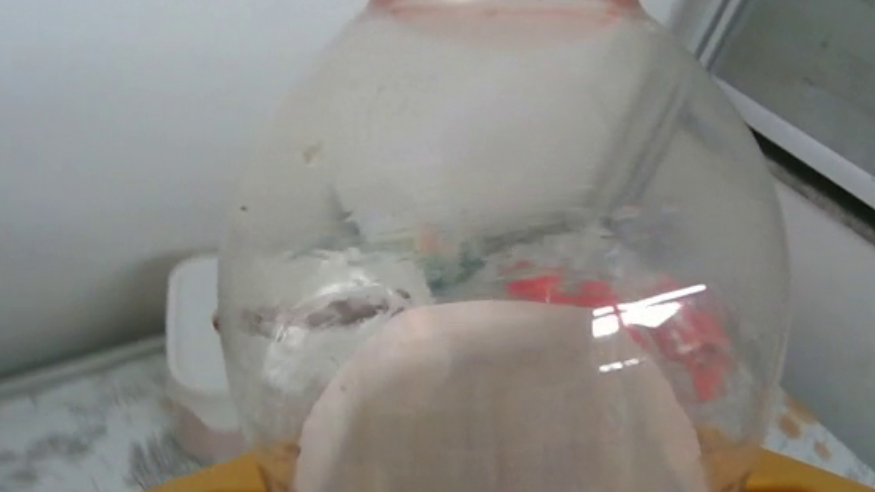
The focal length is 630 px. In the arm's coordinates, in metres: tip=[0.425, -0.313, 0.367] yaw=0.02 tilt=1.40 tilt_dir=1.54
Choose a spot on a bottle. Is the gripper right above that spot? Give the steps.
Bottle: at (509, 240)
Going straight down, the gripper lands at: (498, 455)
Error right in the picture ≈ -0.013 m
Error up in the picture ≈ -0.009 m (as if seen from straight overhead; perspective puts the point's pixel above the landing spot)
Picture right, in the arm's axes = (cos(yaw), sin(yaw)) = (cos(0.02), sin(0.02)) = (1.000, 0.020)
Picture up, in the arm's axes = (-sin(yaw), cos(yaw)) = (-0.020, 1.000)
Move = error right × picture right + error up × picture up = -0.013 × (1.000, 0.020) + (-0.009) × (-0.020, 1.000) = (-0.013, -0.009) m
Goal = tip + move = (0.425, -0.313) + (-0.013, -0.009) = (0.412, -0.322) m
Length of the move = √((-0.013)² + (-0.009)²) = 0.016 m
Lined up (within 0.02 m)? 0.016 < 0.02, so yes
